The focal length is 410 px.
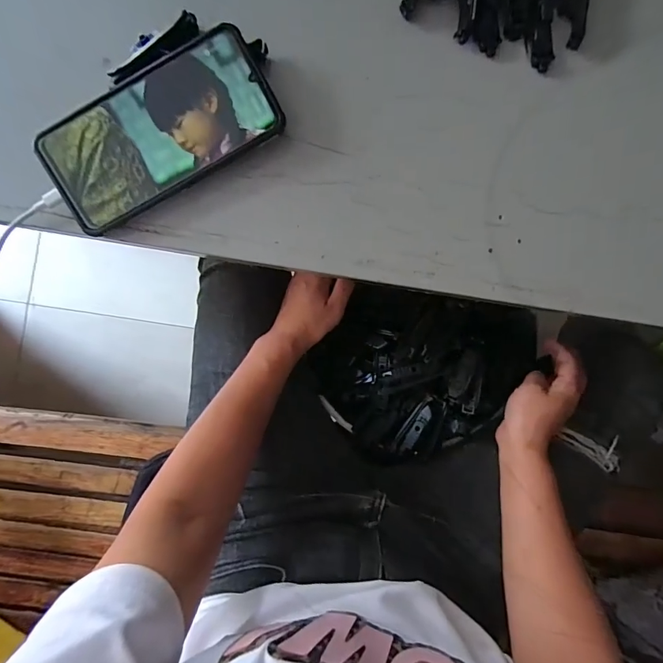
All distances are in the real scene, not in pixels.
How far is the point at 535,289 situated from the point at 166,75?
0.310 metres

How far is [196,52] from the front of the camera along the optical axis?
0.953 feet

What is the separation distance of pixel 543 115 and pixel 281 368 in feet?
1.008

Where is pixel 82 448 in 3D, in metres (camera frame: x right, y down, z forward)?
(-0.342, 0.161, 0.563)

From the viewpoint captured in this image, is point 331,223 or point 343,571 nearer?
point 331,223

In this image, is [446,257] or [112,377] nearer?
[446,257]

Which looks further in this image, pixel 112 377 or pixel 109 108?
pixel 112 377

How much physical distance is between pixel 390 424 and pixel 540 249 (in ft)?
0.812

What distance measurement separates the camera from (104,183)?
0.983 feet

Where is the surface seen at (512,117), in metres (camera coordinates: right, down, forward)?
(0.138, -0.163, 0.312)

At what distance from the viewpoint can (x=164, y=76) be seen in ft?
0.948

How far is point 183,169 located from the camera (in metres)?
0.302

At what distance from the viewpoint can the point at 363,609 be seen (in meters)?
0.311

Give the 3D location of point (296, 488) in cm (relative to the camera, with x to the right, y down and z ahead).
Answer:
(-4.0, 18.2, 47.5)

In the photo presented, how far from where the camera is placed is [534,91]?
313 millimetres

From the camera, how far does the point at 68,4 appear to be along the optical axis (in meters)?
0.449

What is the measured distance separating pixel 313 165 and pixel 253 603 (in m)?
0.346

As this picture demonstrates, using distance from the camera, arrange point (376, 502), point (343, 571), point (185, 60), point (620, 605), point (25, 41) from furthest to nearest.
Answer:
point (620, 605)
point (25, 41)
point (376, 502)
point (343, 571)
point (185, 60)

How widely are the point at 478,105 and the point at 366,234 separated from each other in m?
0.129

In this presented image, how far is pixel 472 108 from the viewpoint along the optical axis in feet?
1.018

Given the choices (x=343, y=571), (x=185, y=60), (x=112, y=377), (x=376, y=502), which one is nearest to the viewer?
(x=185, y=60)

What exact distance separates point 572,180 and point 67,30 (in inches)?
21.61

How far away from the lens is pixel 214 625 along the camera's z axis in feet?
1.030
